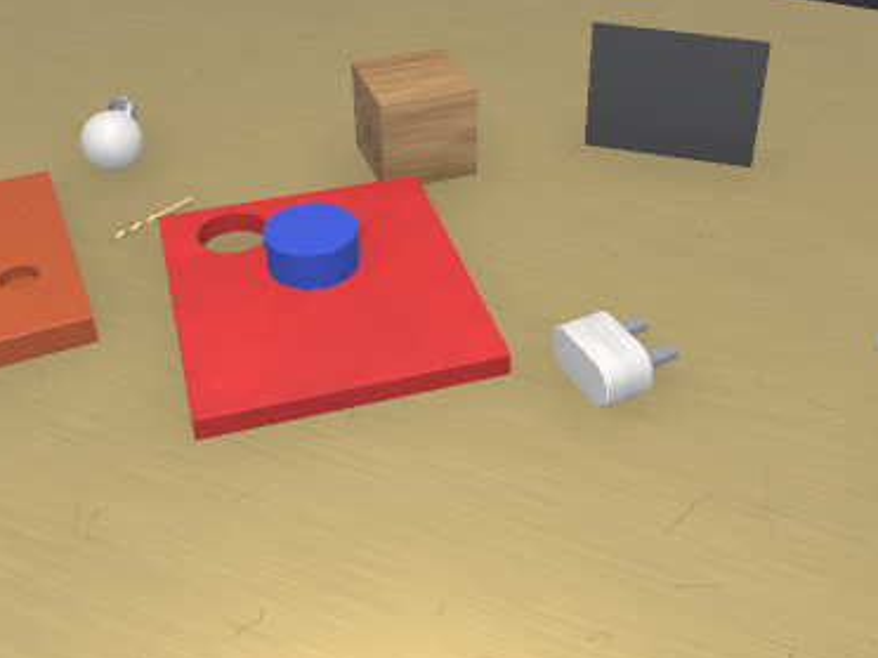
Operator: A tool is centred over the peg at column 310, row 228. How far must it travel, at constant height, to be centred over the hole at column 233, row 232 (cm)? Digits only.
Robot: 4.9
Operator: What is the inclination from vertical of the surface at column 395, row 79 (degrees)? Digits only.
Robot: 90
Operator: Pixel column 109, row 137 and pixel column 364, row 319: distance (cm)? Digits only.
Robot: 20.3
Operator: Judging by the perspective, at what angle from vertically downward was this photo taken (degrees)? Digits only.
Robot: 51
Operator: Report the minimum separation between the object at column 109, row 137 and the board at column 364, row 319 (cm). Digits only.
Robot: 6.2
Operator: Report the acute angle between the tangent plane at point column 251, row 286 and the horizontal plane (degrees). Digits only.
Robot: 0
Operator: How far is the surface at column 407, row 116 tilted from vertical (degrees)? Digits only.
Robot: 0
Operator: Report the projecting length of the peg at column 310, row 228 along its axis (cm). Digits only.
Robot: 1.9
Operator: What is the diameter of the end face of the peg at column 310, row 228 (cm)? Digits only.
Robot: 4.5
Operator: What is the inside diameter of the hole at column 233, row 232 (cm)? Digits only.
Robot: 3.5
